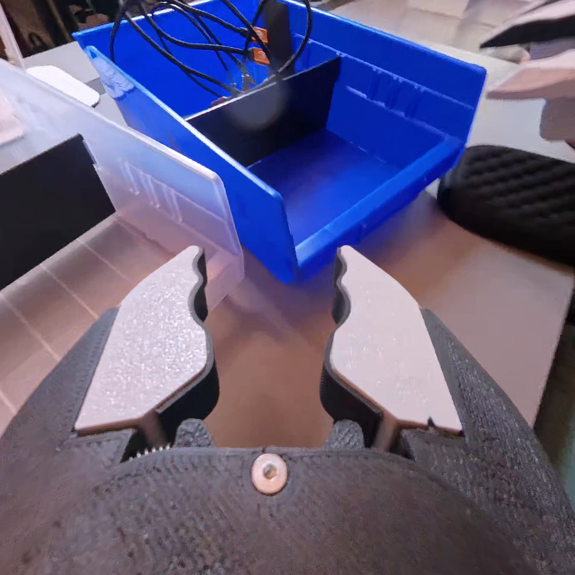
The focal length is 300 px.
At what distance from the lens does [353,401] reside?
7.0 centimetres

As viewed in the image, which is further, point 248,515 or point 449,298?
point 449,298

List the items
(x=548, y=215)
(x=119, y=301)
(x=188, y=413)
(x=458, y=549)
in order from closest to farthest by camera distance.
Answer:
1. (x=458, y=549)
2. (x=188, y=413)
3. (x=119, y=301)
4. (x=548, y=215)

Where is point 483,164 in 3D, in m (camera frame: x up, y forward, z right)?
(0.123, 0.299, 0.192)

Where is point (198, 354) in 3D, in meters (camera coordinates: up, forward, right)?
(-0.017, 0.076, -0.023)

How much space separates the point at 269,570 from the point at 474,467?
40 mm

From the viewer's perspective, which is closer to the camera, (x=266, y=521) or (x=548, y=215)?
(x=266, y=521)

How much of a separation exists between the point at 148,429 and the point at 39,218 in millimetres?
229

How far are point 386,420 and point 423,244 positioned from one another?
23.6 centimetres

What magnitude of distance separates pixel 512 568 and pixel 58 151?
10.86 inches

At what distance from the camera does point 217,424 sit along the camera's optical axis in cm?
18.7

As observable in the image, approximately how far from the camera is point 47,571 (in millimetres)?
41

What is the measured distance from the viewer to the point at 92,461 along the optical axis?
0.055m

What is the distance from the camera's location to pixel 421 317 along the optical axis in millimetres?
91

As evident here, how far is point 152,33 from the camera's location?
278mm

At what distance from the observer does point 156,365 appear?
0.237 ft

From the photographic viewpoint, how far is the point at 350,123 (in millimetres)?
326

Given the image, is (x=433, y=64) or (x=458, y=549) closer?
(x=458, y=549)

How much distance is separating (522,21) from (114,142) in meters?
0.299

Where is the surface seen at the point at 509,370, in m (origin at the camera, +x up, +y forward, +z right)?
(-0.055, 0.215, 0.149)

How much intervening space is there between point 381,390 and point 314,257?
127 mm

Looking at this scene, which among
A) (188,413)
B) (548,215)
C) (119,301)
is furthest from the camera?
(548,215)

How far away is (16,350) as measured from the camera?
20.2 cm
